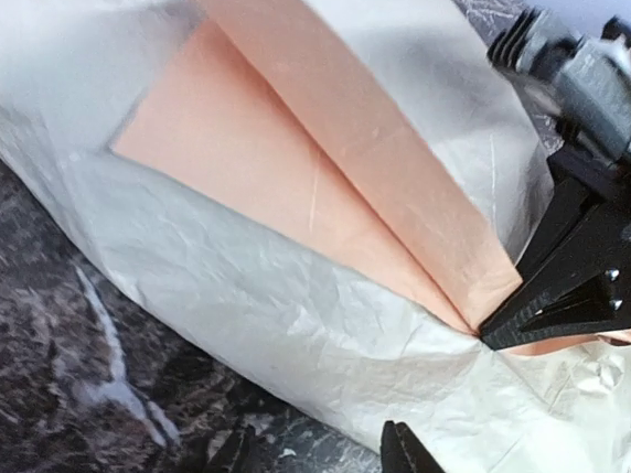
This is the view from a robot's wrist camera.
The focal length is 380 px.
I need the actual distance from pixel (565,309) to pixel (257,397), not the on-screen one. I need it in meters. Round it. 0.14 m
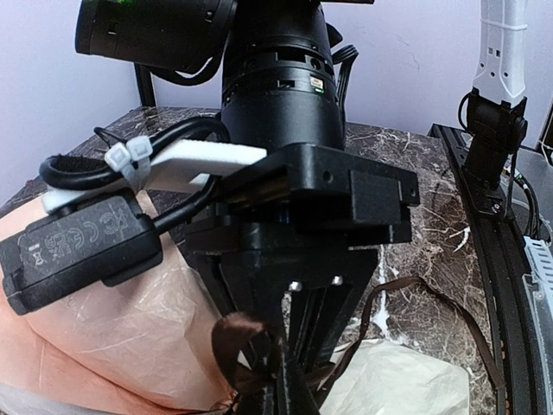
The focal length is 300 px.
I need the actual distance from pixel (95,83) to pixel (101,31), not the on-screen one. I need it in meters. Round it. 0.63 m
